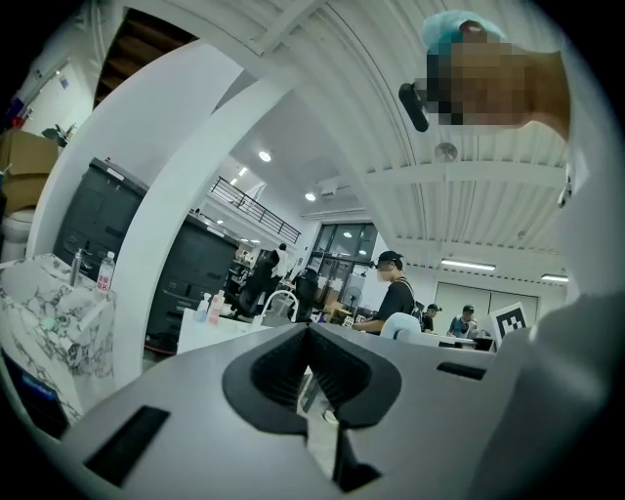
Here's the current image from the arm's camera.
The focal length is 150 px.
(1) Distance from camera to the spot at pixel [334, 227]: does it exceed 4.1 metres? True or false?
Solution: true
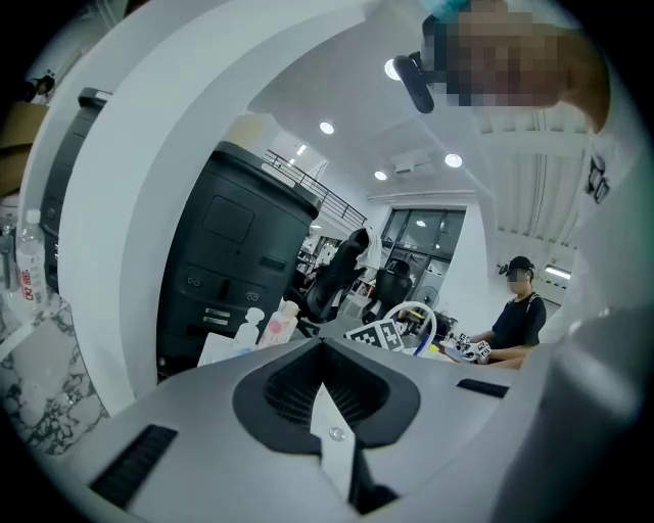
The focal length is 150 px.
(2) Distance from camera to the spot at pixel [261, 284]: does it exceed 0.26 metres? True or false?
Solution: true
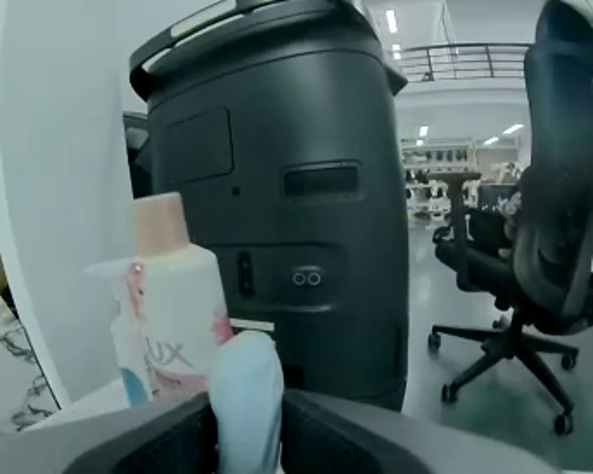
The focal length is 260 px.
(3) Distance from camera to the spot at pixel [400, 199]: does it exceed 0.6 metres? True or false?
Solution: false
